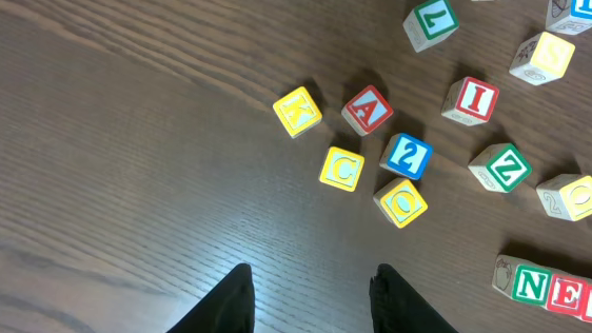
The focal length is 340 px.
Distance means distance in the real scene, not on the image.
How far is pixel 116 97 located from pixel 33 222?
0.133 meters

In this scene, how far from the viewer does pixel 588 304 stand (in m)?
0.269

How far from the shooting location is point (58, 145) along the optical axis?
1.012 ft

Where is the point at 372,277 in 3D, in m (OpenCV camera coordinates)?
(0.068, 0.099, 0.302)

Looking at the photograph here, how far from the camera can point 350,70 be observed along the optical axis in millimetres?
302

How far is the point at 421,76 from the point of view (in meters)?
0.301

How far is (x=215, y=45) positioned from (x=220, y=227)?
160 mm

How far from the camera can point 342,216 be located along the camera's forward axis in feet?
0.994

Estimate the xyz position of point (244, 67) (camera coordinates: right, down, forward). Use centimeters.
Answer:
(-4.5, -8.7, 30.4)

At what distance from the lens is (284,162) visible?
30.4 cm

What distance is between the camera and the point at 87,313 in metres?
0.309

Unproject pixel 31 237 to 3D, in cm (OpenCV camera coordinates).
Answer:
(-23.4, 6.3, 31.0)

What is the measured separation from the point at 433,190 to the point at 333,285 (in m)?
0.123

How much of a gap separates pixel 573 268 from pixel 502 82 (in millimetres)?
181

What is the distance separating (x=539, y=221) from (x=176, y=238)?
0.327 m

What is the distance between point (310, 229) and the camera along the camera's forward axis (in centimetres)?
30.4

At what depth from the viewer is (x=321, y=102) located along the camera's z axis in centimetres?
30.3

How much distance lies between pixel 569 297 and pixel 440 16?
253 millimetres
